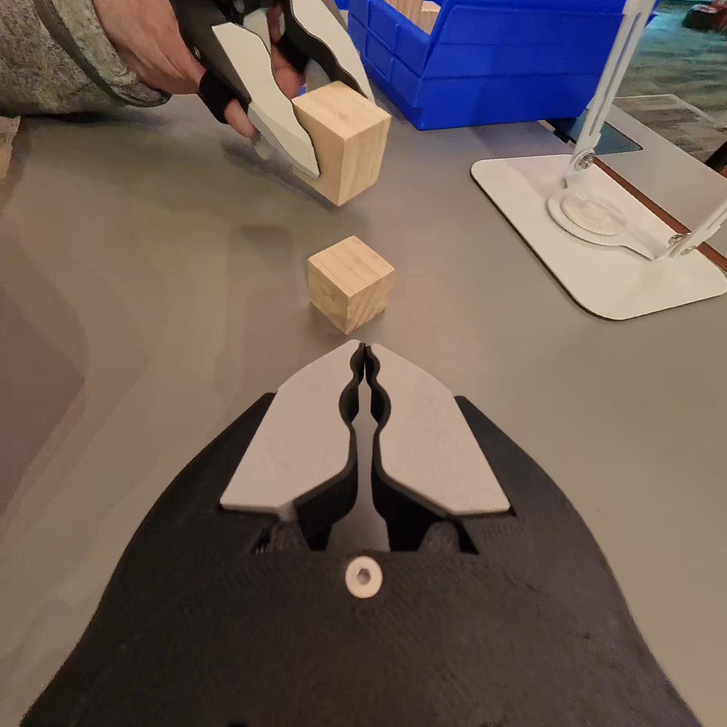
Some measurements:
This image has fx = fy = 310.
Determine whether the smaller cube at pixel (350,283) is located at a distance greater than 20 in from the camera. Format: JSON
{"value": false}
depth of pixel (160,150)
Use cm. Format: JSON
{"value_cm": 28.7}
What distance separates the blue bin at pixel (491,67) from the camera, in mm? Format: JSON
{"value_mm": 327}
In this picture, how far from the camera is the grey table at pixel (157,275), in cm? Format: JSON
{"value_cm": 21.4}
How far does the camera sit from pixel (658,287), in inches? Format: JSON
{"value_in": 10.3}
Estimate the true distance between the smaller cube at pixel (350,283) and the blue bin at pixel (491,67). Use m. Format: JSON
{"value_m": 0.341}
